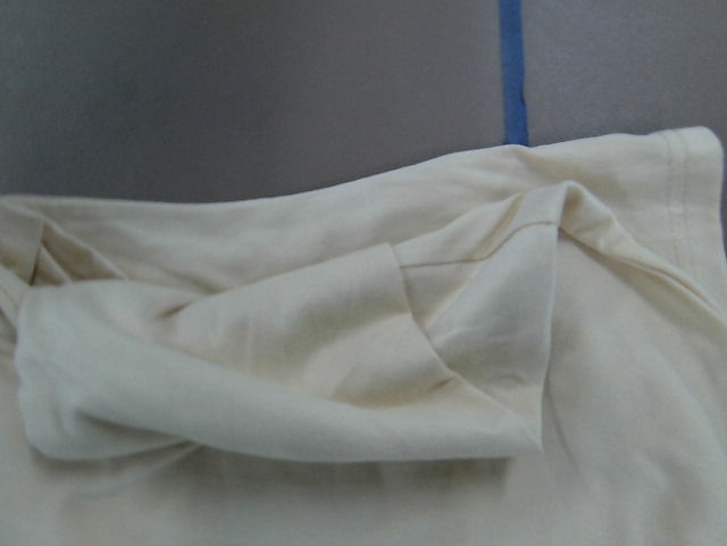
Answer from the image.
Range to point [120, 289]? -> 20.8 centimetres
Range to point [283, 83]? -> 23.9 centimetres
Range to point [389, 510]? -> 19.9 centimetres
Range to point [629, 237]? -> 20.8 centimetres
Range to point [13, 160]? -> 24.1 centimetres
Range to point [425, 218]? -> 20.9 centimetres
